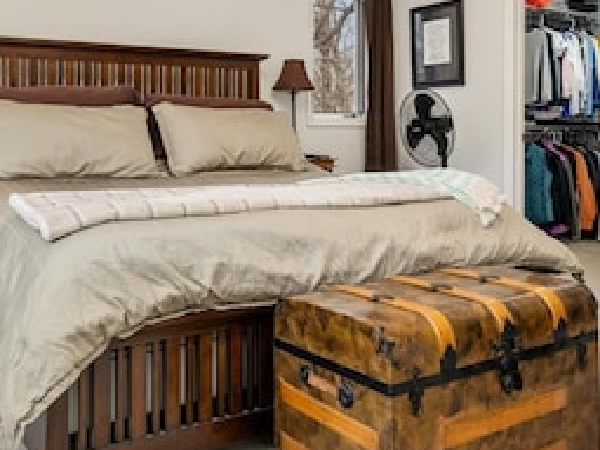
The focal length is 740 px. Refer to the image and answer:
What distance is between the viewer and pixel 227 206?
83.8 inches

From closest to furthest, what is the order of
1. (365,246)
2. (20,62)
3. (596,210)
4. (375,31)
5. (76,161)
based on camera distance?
(365,246) → (76,161) → (20,62) → (375,31) → (596,210)

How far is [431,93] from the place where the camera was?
483cm

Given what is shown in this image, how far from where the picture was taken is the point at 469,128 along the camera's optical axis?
472cm

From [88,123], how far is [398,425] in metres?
2.16

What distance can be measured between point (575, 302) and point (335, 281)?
2.11ft

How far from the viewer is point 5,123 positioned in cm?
310

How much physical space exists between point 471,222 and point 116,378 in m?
1.23

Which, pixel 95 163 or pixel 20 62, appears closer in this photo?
pixel 95 163

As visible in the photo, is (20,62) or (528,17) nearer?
(20,62)

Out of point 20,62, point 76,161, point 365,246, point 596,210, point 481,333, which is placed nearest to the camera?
point 481,333

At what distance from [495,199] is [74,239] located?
4.70ft

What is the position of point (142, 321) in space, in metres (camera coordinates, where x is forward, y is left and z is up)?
(1.89, 0.40, -0.24)

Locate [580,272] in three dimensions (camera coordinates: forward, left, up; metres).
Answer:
(2.70, -0.99, -0.16)

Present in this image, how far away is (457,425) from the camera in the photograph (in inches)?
69.8

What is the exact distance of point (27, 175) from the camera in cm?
305

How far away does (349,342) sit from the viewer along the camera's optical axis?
1771 millimetres

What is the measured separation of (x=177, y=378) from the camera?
205 cm

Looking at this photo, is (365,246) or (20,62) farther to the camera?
(20,62)

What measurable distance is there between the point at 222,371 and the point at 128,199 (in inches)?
21.7

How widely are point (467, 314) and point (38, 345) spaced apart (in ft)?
3.31

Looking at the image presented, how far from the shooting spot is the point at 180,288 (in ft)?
6.35

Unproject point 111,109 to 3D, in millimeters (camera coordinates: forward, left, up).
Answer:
(3425, 896, 551)
